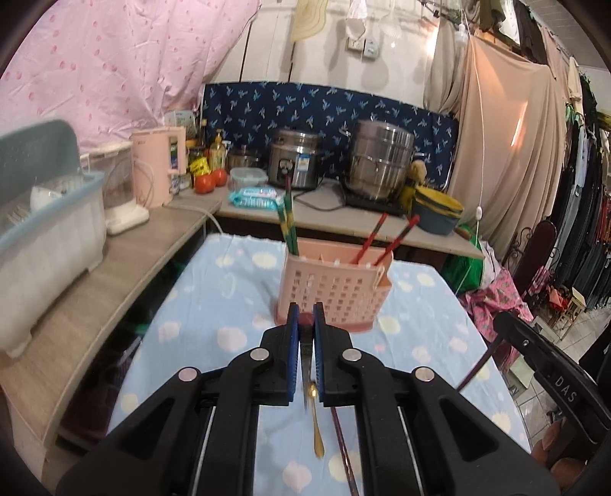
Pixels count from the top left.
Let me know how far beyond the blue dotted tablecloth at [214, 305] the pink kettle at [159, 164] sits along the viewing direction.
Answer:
Around 179 millimeters.
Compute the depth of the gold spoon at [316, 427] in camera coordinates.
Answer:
Around 239 millimeters.
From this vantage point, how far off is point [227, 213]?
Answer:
Around 730 millimeters.
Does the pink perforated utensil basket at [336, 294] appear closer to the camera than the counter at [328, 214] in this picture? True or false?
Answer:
True.
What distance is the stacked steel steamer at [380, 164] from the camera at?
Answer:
Around 845 millimeters.
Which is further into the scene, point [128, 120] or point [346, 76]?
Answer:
Point [346, 76].
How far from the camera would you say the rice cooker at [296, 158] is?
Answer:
Around 929 millimeters.
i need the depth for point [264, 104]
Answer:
Around 1061 millimeters.
